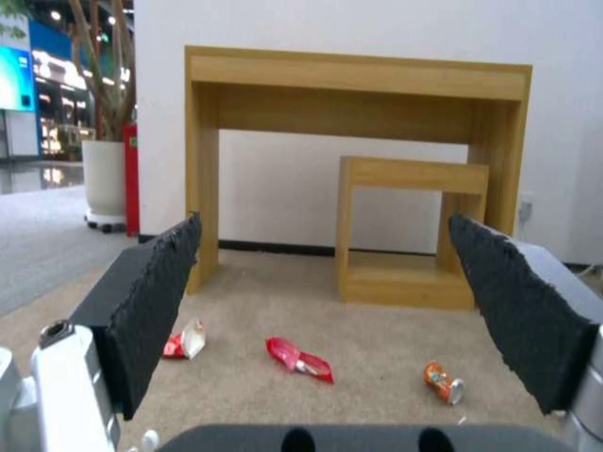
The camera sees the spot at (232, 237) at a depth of 1.8 meters.
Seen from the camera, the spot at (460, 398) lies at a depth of 0.8 meters.
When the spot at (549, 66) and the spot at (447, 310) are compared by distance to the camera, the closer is the spot at (447, 310).
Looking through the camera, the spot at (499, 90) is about 1.2 meters away.
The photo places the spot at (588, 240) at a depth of 1.8 meters.
